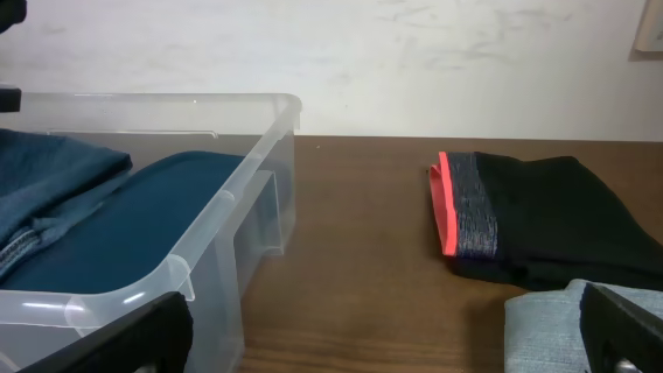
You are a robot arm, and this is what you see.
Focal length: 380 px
required lateral move for the black garment at column 572, row 234: right
jaw tips to the black garment at column 572, row 234 forward along the tool axis (cm): 22.0
the blue garment at column 61, row 173 left or right of hand: left
distance, fingertips to the teal garment at column 118, row 245 (cm): 26.6
the blue garment at column 61, row 173 forward offset from the gripper tips along the approach axis (cm): 22.7
